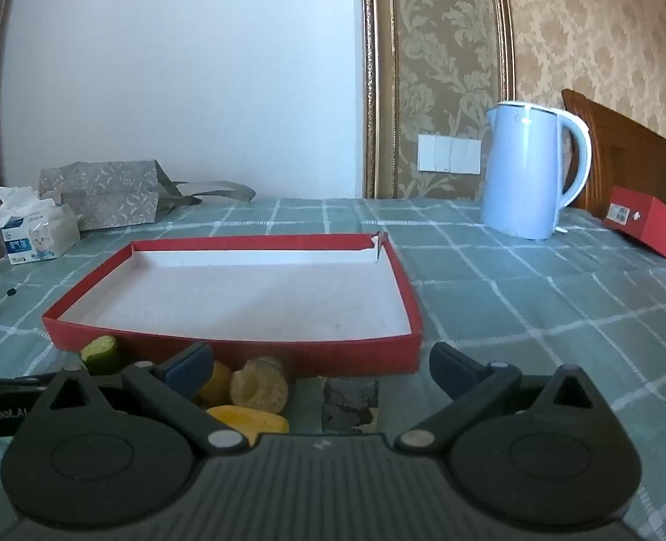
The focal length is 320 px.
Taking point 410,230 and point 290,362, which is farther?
point 410,230

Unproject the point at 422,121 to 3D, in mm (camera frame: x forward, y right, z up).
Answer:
(696, 212, 347)

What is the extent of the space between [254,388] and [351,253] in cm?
23.4

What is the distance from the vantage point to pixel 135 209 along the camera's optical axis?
50.5 cm

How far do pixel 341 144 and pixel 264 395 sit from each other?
73.7 centimetres

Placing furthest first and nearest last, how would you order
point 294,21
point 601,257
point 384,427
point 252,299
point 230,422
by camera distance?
point 294,21, point 601,257, point 252,299, point 384,427, point 230,422

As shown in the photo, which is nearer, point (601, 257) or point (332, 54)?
point (601, 257)

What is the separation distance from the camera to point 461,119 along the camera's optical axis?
700 millimetres

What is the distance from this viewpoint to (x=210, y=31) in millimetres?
631

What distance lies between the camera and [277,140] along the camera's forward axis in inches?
30.41

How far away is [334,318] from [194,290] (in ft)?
0.489

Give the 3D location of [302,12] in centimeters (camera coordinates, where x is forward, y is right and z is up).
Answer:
(63.7, -7.0, 65.0)

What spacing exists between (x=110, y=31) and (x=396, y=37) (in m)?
0.784

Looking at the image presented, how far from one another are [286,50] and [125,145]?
503 millimetres

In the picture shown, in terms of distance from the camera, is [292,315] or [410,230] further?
[410,230]

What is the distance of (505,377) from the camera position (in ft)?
0.255

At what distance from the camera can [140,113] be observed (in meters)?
0.696

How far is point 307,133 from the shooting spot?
0.771 m

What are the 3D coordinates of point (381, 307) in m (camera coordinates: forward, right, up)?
(0.294, 0.044, -0.034)

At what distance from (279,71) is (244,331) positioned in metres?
0.700

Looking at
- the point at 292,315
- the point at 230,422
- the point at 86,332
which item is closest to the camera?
the point at 230,422

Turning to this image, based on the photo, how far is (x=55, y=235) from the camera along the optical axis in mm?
390

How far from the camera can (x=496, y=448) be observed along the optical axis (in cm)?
5.1
